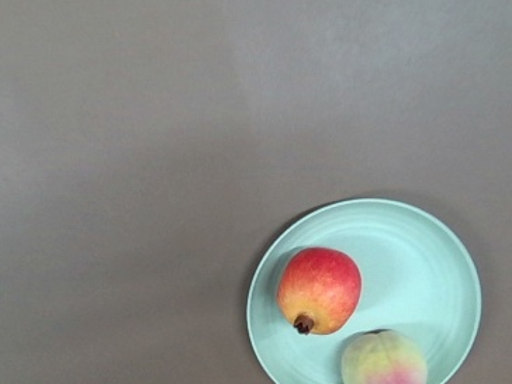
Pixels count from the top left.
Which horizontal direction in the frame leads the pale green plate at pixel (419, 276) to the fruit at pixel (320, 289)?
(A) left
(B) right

A

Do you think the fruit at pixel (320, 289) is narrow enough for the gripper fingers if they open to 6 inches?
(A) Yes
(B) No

A

